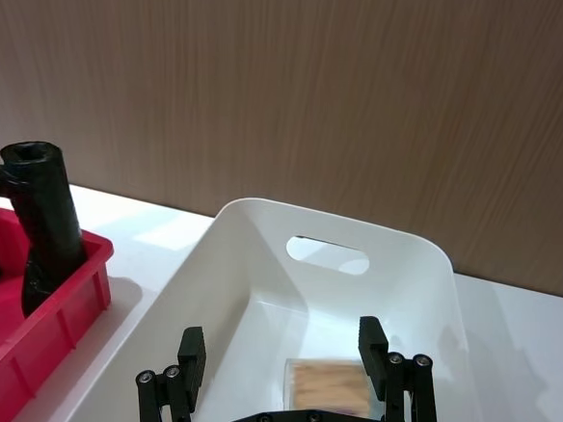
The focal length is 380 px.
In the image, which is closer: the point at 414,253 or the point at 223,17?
the point at 414,253

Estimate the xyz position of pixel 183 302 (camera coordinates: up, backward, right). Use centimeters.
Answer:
(-6.6, -27.2, -7.1)

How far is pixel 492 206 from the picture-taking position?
415 millimetres

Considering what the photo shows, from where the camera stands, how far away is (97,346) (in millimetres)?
332

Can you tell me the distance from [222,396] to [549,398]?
29.3 cm

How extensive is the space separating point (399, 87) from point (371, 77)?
29mm

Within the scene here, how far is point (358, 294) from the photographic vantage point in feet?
1.198

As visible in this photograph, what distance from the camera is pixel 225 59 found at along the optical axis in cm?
39.7

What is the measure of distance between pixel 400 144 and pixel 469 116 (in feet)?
0.224

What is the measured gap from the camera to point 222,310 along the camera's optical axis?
0.352m

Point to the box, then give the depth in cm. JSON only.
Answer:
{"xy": [419, 253], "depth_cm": 32.5}

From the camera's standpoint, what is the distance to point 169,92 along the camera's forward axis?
0.431m

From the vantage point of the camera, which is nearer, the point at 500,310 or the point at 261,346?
the point at 261,346

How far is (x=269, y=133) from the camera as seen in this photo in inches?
16.97

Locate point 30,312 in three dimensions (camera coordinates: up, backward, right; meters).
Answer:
(-0.086, -0.312, -0.212)

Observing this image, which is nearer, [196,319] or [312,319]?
[196,319]

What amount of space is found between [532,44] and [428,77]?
8.5 centimetres

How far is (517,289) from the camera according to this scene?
459mm
